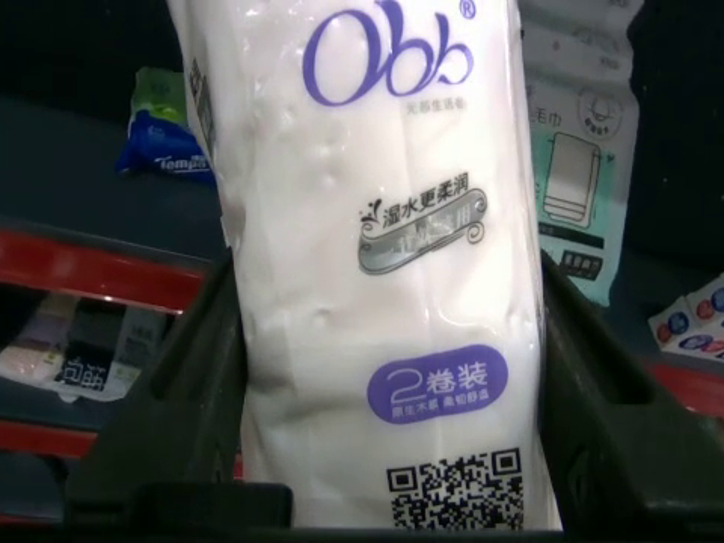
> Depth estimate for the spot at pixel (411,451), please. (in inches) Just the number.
3.6
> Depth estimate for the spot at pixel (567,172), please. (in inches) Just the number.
17.5
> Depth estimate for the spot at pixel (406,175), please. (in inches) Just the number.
3.5
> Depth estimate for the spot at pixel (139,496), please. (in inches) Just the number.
2.5
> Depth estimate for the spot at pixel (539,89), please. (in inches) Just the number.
17.4
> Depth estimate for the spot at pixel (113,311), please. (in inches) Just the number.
27.7
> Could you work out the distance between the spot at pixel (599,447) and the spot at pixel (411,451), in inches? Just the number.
1.2
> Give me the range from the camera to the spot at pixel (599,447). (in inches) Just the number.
3.1
